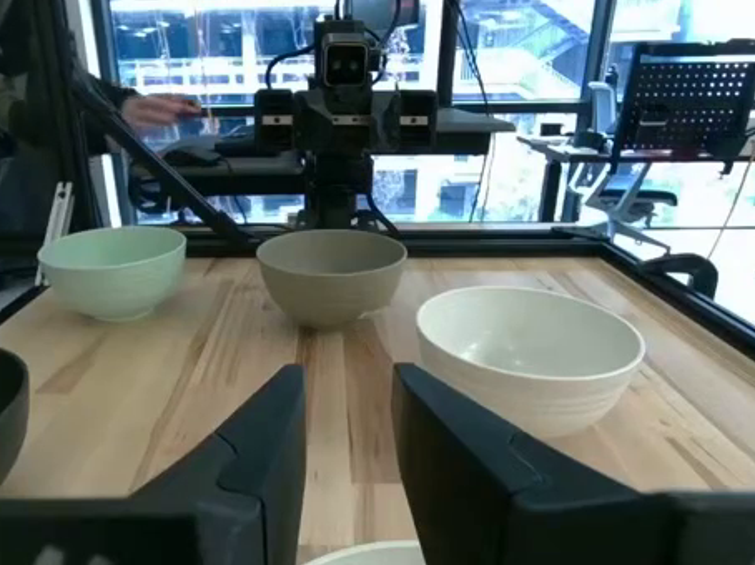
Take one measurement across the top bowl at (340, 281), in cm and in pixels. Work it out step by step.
Real size: about 13.2 cm
Edge pixels: (265, 279), (399, 279)
Size in pixels = 399 - 265 = 134 px
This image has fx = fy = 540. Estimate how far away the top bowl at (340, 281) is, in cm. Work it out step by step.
Depth = focal length * real size / size in pixels = 540 * 13.2 / 134 = 53.2 cm
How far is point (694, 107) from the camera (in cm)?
222.1
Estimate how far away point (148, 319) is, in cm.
58.7
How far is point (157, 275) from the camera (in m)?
0.549
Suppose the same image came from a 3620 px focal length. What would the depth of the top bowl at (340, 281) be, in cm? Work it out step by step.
Depth = focal length * real size / size in pixels = 3620 * 13.2 / 134 = 356.6 cm
